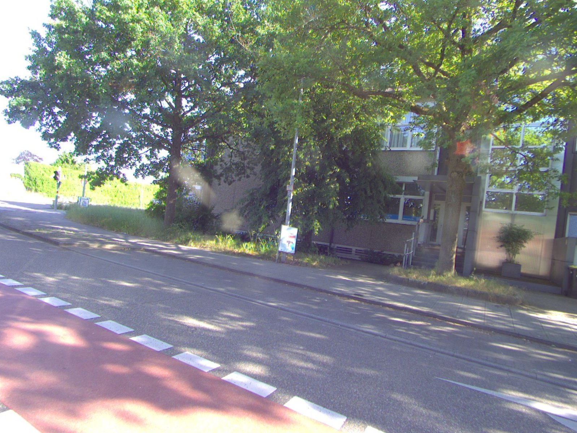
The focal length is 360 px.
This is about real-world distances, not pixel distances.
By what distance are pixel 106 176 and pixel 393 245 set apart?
1570cm

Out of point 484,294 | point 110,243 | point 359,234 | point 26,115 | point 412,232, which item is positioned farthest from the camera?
point 359,234

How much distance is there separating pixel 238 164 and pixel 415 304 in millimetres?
15795

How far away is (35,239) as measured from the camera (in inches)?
459

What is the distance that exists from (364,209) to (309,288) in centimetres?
732

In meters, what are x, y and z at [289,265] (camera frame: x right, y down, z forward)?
(0.02, 1.56, 11.71)

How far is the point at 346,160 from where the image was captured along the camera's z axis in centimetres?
1623

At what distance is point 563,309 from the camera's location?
981 cm

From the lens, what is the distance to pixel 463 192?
35.0ft

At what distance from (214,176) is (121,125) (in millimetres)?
7992

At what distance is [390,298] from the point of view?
8.46 meters

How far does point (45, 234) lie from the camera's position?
12266mm

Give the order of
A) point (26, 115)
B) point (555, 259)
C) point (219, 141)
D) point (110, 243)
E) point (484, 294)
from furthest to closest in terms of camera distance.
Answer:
point (219, 141) → point (555, 259) → point (26, 115) → point (110, 243) → point (484, 294)

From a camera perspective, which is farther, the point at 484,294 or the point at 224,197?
the point at 224,197

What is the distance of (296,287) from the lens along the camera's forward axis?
29.1 ft

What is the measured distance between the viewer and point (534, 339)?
6585mm

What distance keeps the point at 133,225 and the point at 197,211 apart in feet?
10.7

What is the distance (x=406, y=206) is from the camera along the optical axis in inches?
864

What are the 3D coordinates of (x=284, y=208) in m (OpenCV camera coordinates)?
(-0.16, -0.31, 13.91)

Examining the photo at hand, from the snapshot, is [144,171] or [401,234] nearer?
[401,234]

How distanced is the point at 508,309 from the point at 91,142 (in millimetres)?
18297

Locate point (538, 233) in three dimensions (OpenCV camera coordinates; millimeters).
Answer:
(10967, 718, 16116)

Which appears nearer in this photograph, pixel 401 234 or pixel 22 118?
pixel 22 118
